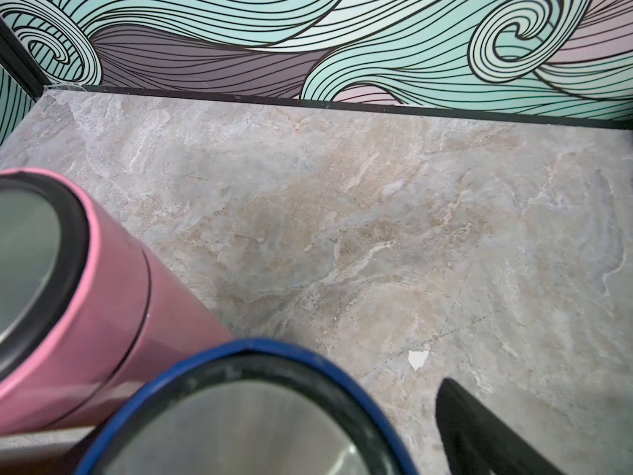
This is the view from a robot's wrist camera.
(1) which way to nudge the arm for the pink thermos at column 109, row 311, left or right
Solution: left
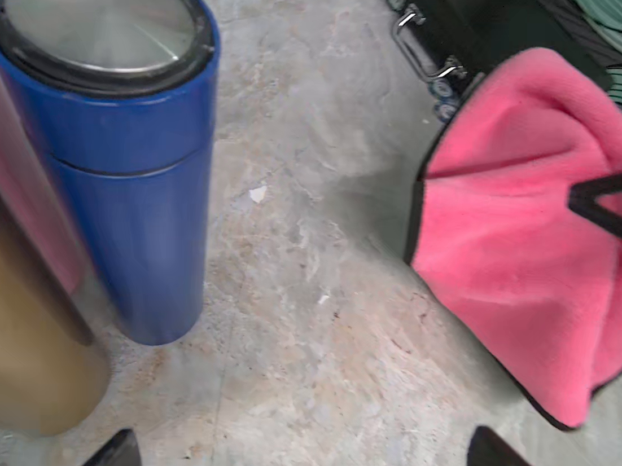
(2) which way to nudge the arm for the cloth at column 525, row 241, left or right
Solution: right
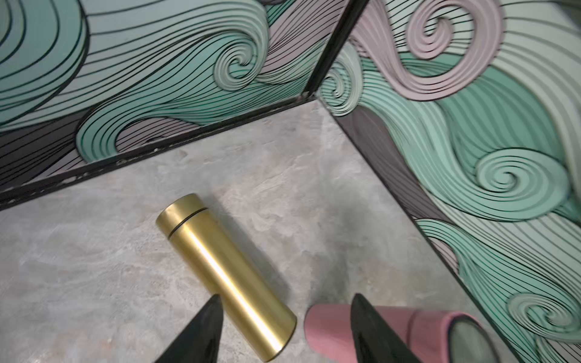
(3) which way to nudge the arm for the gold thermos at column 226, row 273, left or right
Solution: left
